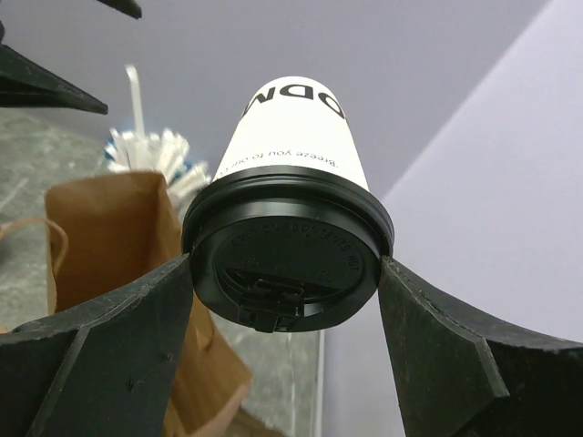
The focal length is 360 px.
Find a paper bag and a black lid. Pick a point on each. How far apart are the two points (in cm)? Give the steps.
Paper bag: at (118, 218), depth ≈ 41.9 cm
Black lid: at (286, 241), depth ≈ 13.3 cm
Offset across the image ≈ 20.7 cm
Depth offset = 41.9 − 13.3 = 28.6 cm
Distance = √(offset across the image² + depth offset²) = √(20.7² + 28.6²) = 35.3 cm
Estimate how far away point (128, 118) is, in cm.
79.9
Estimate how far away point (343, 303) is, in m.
0.157
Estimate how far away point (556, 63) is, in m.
0.493
